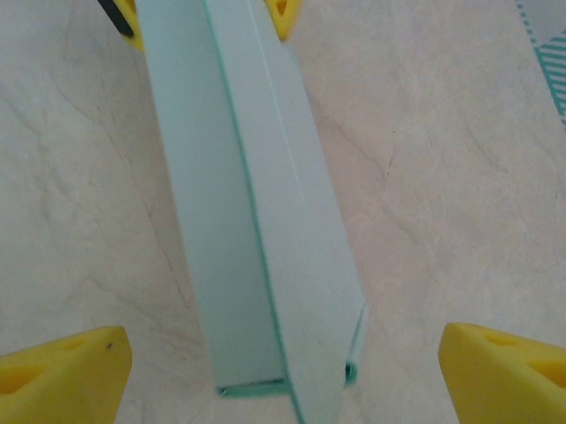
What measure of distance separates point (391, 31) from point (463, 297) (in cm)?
25.1

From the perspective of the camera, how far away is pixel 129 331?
19.5cm

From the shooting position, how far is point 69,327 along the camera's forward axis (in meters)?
0.185

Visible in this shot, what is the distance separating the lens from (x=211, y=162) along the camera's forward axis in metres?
0.097

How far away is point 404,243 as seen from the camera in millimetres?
274

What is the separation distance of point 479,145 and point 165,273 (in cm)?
30.8

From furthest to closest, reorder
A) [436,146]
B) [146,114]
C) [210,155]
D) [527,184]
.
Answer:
1. [527,184]
2. [436,146]
3. [146,114]
4. [210,155]

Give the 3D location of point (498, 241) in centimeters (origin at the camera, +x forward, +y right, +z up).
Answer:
(31.1, 19.8, -2.6)

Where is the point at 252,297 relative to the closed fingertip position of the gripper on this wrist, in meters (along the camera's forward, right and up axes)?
(0.005, -0.009, 0.011)

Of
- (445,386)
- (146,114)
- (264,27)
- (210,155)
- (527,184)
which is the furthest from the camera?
(527,184)

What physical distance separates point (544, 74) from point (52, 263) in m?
0.535

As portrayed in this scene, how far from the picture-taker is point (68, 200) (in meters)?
0.200

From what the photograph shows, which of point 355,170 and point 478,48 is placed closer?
point 355,170

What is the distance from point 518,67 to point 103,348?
18.86 inches

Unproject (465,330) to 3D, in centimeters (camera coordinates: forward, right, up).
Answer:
(8.3, 4.5, -2.8)

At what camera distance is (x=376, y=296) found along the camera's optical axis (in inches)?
10.01

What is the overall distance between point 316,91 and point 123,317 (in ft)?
0.706

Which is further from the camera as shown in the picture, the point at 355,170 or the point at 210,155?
the point at 355,170

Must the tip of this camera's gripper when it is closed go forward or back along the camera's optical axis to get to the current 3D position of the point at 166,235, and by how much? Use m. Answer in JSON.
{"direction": "forward", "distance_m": 0.121}

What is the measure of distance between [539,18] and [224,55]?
502 millimetres

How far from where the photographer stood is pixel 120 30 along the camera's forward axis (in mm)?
154

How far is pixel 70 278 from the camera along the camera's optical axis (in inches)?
7.52

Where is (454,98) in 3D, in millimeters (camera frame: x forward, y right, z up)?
(337, 171, 112)

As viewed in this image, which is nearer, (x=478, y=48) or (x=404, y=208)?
(x=404, y=208)

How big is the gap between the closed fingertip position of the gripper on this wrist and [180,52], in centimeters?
9.2

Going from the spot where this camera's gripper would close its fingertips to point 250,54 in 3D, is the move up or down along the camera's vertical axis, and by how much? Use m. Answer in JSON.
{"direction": "up", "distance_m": 0.088}

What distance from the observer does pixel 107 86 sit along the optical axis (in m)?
0.224
